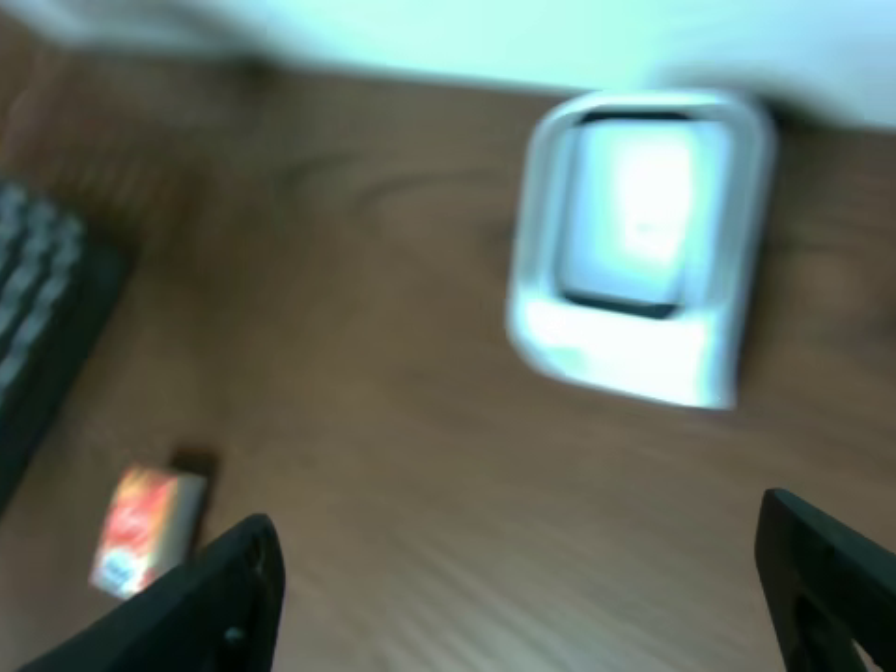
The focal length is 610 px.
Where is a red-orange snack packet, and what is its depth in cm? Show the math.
Position in the image: (155, 501)
Edges: (105, 521), (187, 545)
Apparent span = √((187 − 105)² + (545 − 521)²) = 85 px
Real span ≈ 5.7 cm
Distance = focal length × real span ÷ apparent span = 610 × 5.7 ÷ 85 = 40.9 cm
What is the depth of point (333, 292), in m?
0.412
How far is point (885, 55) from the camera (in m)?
0.248
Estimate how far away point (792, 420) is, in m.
0.270
